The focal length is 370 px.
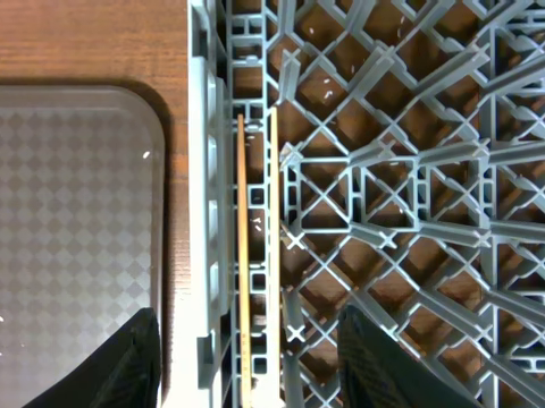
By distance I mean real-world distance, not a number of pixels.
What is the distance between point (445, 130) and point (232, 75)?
0.573ft

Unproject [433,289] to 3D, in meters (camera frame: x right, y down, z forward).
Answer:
(0.122, 0.065, 0.288)

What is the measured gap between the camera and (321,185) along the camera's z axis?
0.964ft

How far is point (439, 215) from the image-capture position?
0.290 metres

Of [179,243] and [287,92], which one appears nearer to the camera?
[287,92]

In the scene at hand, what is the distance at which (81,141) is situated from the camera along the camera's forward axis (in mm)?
302

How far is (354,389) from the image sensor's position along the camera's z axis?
89mm

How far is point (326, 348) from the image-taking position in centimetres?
30.3

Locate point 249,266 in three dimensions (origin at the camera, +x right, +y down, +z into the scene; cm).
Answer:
(-1.9, 4.9, 28.7)

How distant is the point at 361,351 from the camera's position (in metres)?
0.084

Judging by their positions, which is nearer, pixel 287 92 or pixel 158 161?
pixel 287 92

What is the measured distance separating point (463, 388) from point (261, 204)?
215 millimetres

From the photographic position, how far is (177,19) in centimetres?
30.2

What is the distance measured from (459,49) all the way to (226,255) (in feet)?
0.764

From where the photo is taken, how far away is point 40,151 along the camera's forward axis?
30.1 centimetres

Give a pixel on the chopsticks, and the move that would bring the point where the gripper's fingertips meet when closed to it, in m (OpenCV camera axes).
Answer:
(274,245), offset (0.007, -0.003, 0.188)

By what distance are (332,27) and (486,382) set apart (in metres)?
0.303
